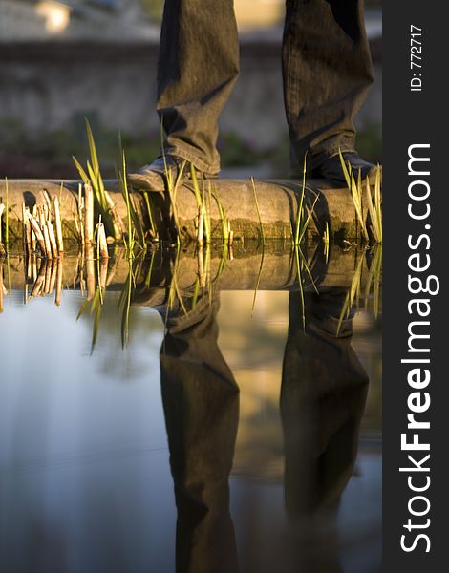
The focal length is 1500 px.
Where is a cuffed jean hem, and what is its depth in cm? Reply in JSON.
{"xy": [192, 158], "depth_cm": 434.1}
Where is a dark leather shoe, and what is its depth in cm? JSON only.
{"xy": [161, 173], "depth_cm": 432.4}
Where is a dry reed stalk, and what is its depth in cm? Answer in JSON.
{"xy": [88, 214], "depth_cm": 423.7}
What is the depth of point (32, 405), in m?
2.604
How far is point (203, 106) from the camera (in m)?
4.283
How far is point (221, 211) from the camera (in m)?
4.418
